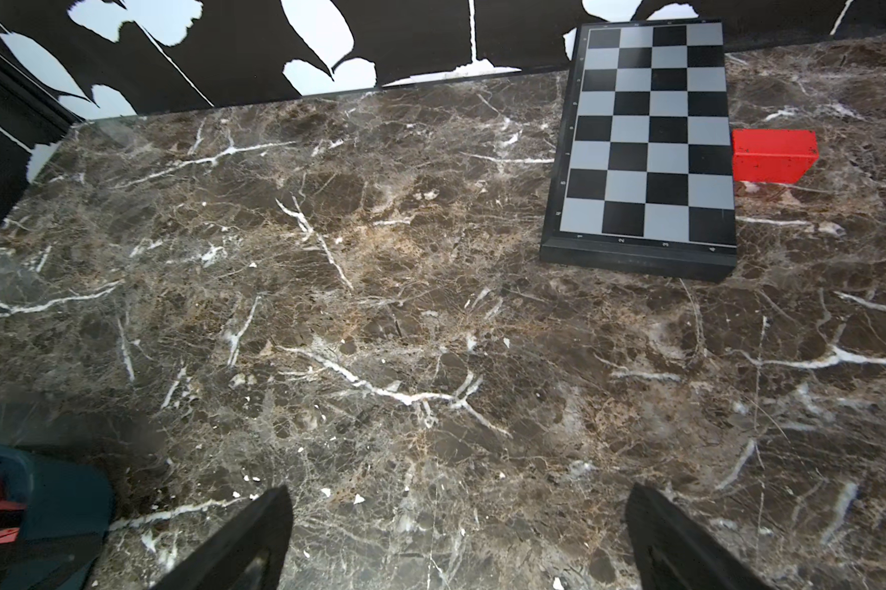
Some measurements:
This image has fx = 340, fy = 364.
sideways and vertical correction to aim the gripper at the black-and-grey checkerboard box @ (642,182)? -> 15.8 centimetres to the right, 4.9 centimetres up
sideways and vertical correction to aim the gripper at the small red block @ (776,155)? -> 26.3 centimetres to the right, 7.0 centimetres up
How far forward of the tool tip is the small red block @ (776,155), along the tool axis? -> 24.1 centimetres
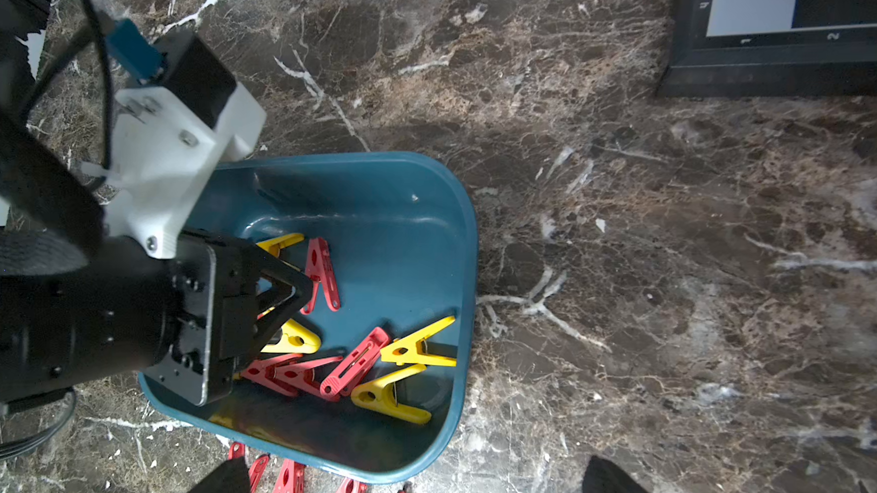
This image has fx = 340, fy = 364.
sideways and vertical correction to aim the gripper at the shallow teal-blue plastic storage box @ (386,206)? -> 2.2 centimetres to the left, 2.2 centimetres up
How far forward of the tool tip is the yellow clothespin @ (373,396), along the tool axis? -> 11.7 centimetres
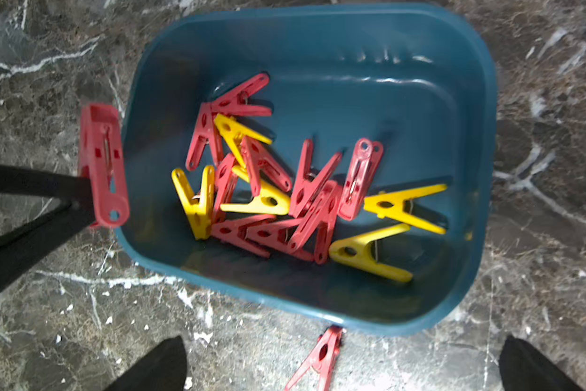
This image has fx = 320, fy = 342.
sideways and vertical correction to aim the gripper at the shallow teal-blue plastic storage box @ (381,72)? -> 2.8 centimetres to the right, 4.3 centimetres up
How far forward of the tool tip is the shallow teal-blue plastic storage box @ (381,72), along the tool axis? -> 17.9 centimetres
